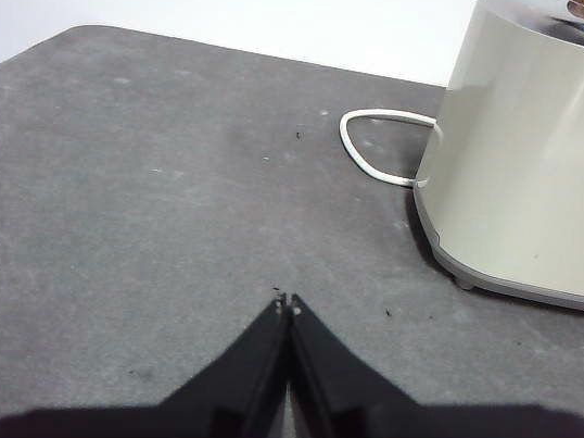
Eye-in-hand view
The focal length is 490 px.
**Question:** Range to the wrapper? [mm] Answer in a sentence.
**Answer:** I don't see a wrapper.

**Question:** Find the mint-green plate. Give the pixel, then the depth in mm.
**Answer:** The camera can't see the mint-green plate from here.

